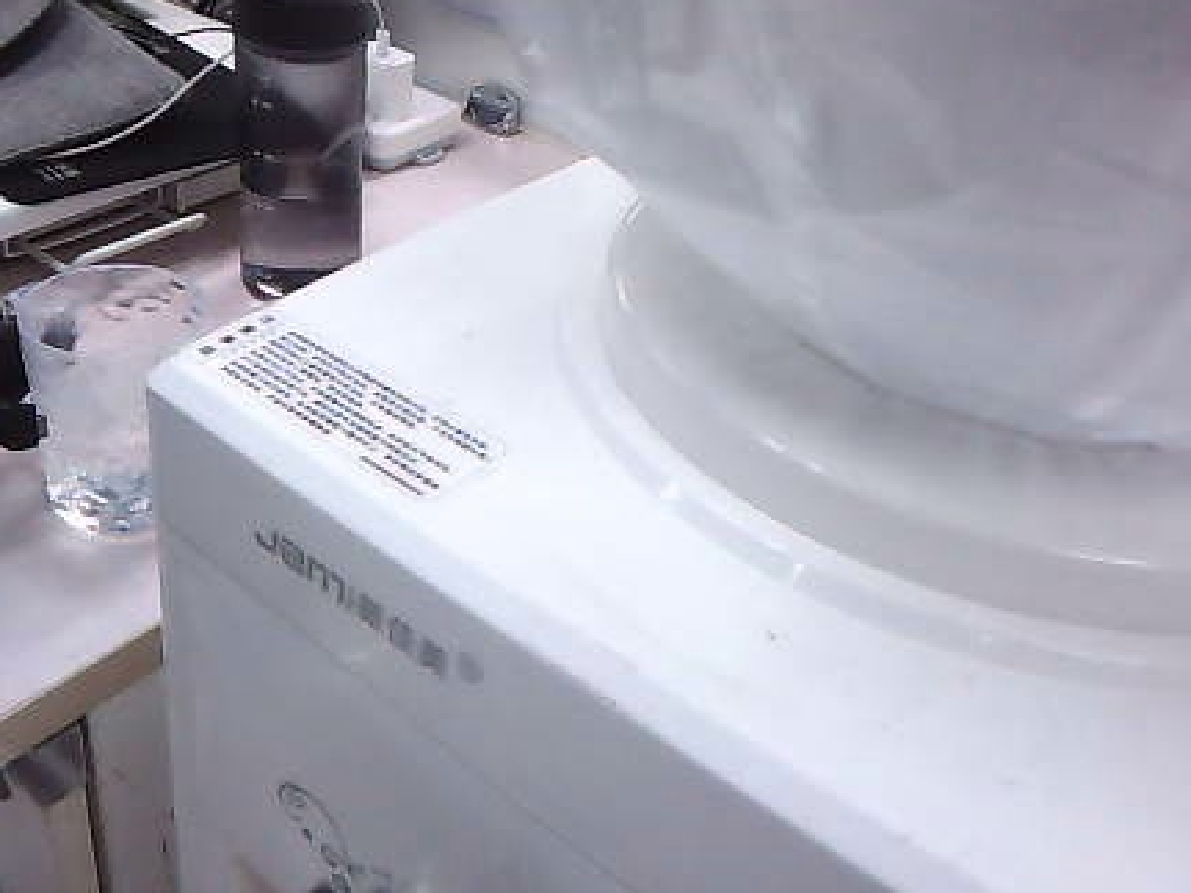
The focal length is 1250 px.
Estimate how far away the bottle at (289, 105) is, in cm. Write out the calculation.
Real size ≈ 6.3 cm
Edge pixels: (245, 107), (364, 104)
Size in the image = √((364 − 245)² + (107 − 104)²) = 119 px
Distance = focal length × real size ÷ size in the image = 1250 × 6.3 ÷ 119 = 66.2 cm
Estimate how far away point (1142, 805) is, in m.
0.212
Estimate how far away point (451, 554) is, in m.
0.255
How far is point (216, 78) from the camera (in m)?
0.795
